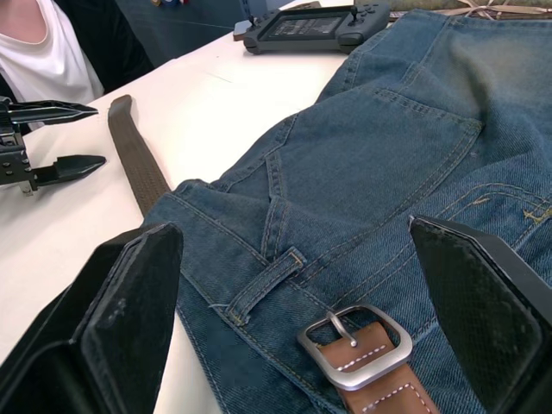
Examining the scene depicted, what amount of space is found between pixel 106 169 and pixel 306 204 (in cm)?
24.7

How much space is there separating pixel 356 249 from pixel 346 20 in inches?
13.63

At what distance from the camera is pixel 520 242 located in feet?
0.562

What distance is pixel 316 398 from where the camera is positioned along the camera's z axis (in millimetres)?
142

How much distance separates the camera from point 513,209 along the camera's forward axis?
0.184 meters

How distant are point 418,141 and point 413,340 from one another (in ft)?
0.520

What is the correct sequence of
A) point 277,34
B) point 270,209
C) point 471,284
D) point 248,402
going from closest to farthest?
point 471,284 → point 248,402 → point 270,209 → point 277,34

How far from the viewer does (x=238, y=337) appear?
7.01 inches

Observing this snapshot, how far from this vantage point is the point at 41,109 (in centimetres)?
31.0

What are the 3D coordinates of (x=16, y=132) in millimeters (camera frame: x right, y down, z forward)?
(-226, -61, 294)

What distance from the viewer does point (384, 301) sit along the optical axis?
0.165 m

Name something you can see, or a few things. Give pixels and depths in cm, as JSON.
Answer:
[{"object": "buckle", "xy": [355, 344], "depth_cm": 14.2}]

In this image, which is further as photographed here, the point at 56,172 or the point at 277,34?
the point at 277,34

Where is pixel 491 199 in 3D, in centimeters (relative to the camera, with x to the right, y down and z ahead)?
(12.5, -0.1, 19.2)

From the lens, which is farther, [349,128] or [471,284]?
[349,128]

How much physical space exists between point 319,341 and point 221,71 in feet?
1.449

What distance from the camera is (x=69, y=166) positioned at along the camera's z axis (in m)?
0.354

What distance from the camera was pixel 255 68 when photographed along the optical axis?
47.2cm
